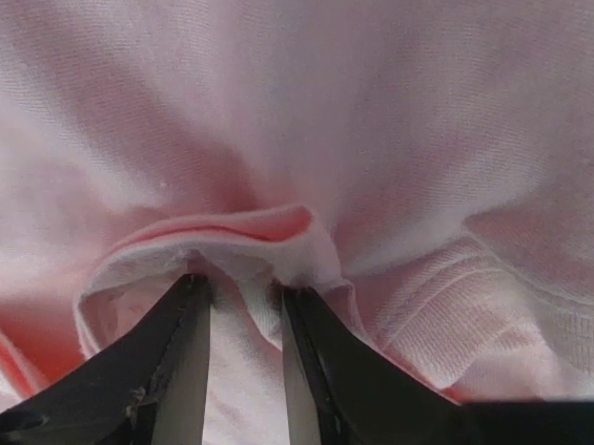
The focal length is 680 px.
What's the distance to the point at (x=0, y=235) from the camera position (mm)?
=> 143 millimetres
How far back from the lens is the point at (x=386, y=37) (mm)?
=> 108 millimetres
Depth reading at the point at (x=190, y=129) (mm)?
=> 123 millimetres
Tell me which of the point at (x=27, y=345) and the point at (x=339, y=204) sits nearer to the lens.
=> The point at (x=339, y=204)
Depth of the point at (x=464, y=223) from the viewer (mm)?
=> 128 millimetres
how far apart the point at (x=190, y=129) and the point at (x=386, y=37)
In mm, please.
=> 39 millimetres
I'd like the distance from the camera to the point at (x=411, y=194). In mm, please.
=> 125 millimetres
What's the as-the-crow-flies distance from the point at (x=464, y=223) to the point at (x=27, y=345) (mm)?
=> 109 millimetres
